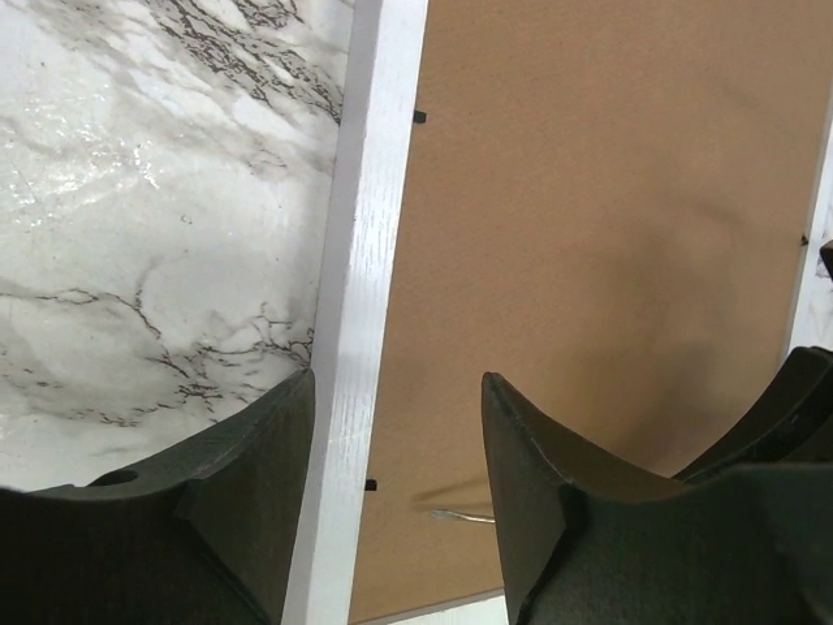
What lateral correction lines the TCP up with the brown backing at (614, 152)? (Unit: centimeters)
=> Something like 10.0 cm right.
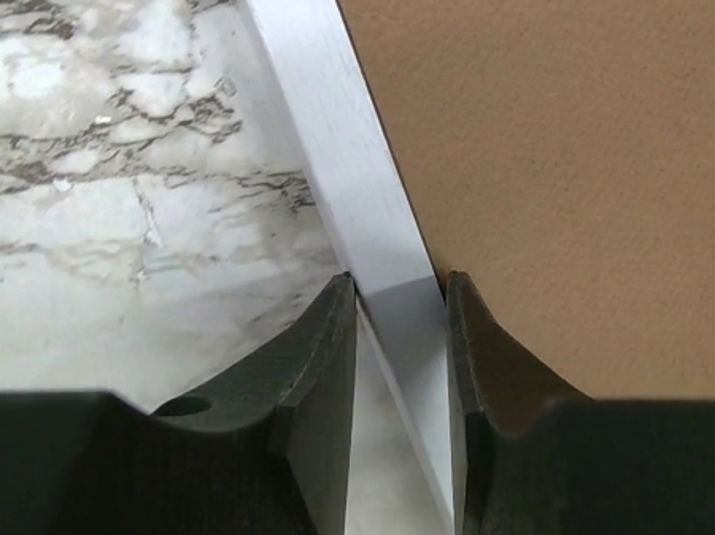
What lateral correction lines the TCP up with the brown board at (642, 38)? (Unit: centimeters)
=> Something like 6.2 cm right.
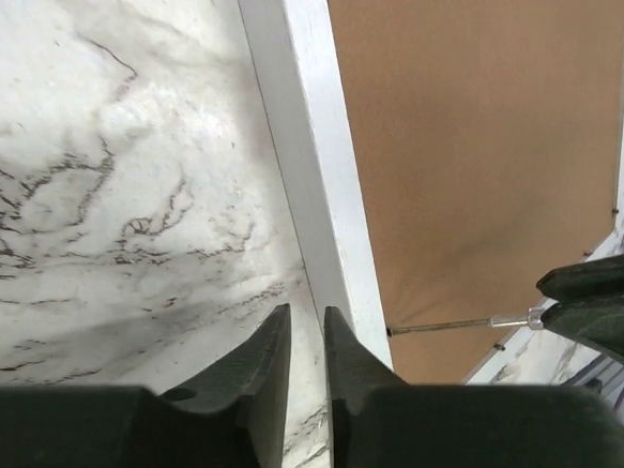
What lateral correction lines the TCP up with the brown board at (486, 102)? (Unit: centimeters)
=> Something like 9.1 cm right.
